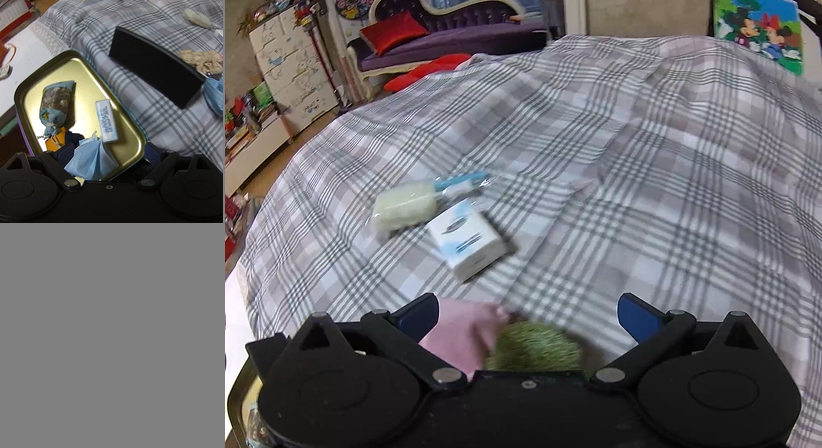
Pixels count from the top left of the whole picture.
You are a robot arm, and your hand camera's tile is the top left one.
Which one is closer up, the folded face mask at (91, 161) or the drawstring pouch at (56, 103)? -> the folded face mask
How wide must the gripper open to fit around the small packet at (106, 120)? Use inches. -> 1.0 inches
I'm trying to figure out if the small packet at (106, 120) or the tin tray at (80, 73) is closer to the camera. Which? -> the small packet
